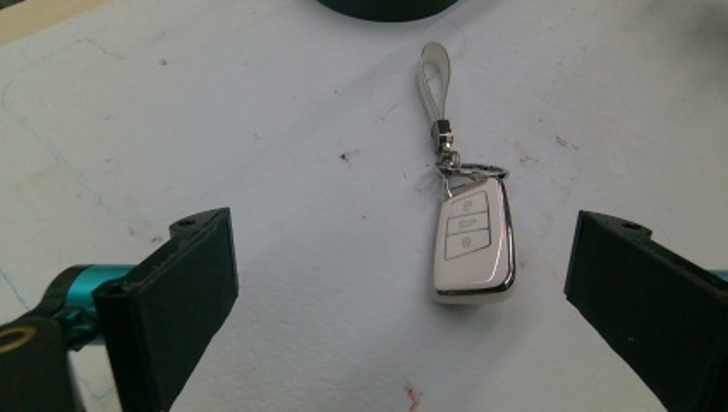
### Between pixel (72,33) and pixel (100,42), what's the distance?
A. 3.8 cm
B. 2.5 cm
B. 2.5 cm

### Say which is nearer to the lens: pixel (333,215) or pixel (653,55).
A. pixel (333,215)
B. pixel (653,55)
A. pixel (333,215)

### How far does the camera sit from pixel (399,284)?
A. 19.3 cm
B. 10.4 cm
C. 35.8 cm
A. 19.3 cm

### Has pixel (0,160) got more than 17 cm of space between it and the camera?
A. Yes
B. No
A. Yes

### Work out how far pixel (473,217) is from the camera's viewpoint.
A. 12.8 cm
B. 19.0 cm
B. 19.0 cm

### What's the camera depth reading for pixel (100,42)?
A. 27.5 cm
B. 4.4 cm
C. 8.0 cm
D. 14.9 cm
A. 27.5 cm

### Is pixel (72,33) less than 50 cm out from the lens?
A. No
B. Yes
B. Yes

